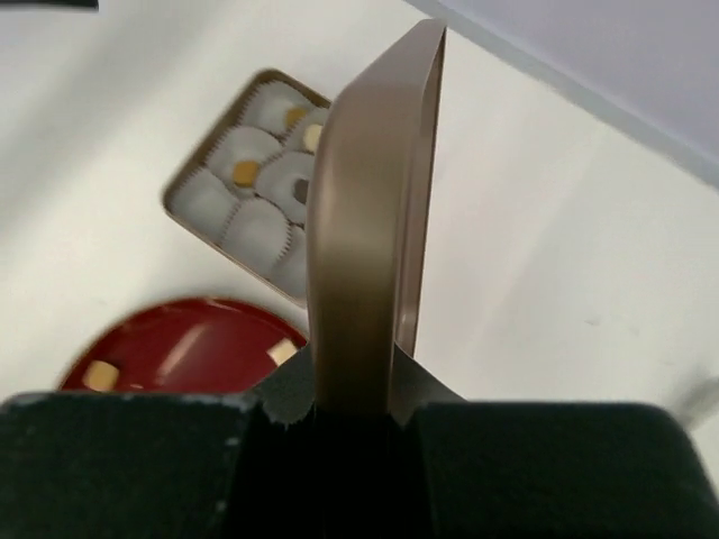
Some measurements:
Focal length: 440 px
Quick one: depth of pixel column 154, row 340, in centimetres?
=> approximately 44.1 centimeters
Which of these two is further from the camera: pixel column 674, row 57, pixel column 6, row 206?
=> pixel column 6, row 206
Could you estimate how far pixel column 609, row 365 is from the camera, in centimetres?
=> approximately 43.6 centimeters
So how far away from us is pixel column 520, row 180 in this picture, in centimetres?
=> approximately 47.6 centimeters
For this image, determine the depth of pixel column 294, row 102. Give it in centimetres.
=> approximately 46.1 centimeters
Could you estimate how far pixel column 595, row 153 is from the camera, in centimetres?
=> approximately 48.3 centimeters
